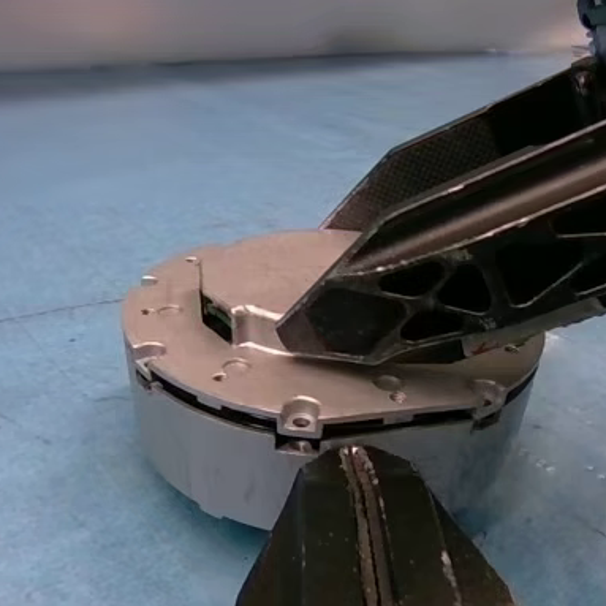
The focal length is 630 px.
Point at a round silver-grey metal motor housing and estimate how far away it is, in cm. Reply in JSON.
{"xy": [234, 412], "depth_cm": 10.5}
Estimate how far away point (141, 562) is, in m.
0.126
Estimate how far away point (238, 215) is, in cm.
28.5
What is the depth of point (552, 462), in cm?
16.0
